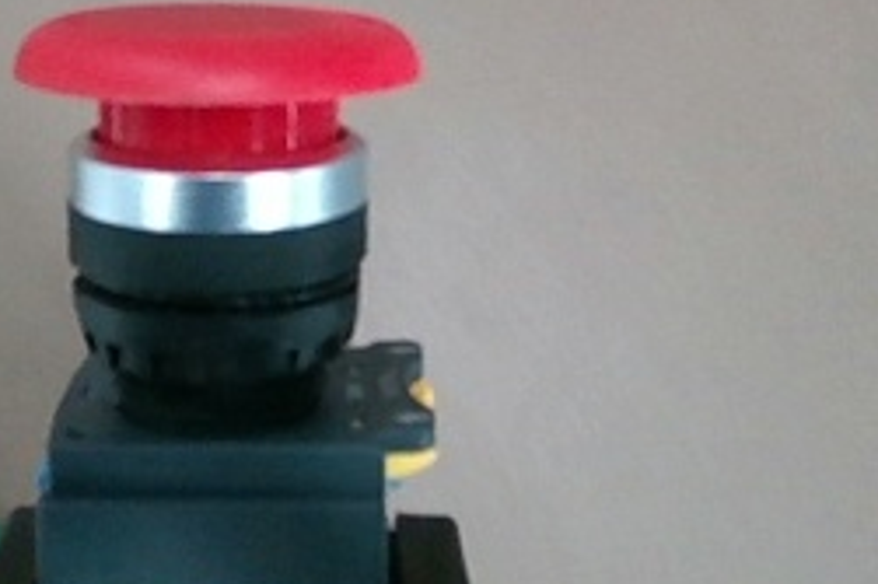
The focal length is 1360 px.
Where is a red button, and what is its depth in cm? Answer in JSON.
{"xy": [218, 89], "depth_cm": 12.9}
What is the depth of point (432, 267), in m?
0.417
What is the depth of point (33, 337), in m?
0.408
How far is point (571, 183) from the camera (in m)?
0.423
